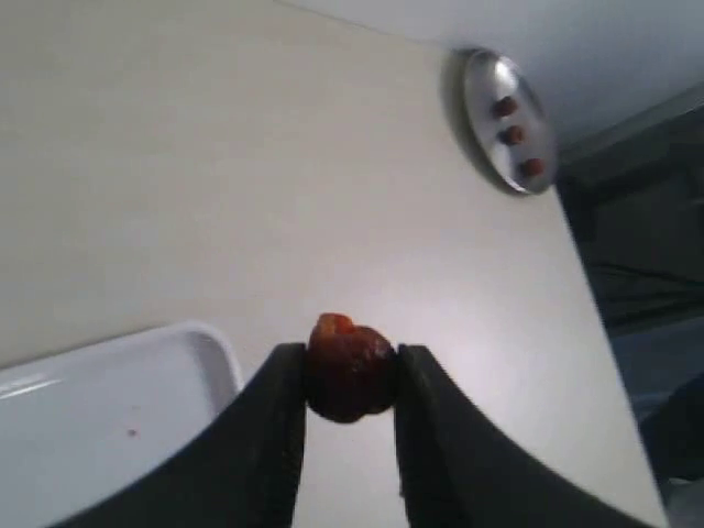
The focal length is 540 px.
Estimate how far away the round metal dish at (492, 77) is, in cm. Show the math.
Actual size ≈ 20.6 cm
Opposite edges: (473, 51), (542, 190)
Size in the image = √((542 − 473)² + (190 − 51)²) = 155 px
Distance = focal length × actual size / size in the image = 540 × 20.6 / 155 = 71.8 cm
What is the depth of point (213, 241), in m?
0.388
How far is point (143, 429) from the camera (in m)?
0.316
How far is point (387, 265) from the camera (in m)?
0.499
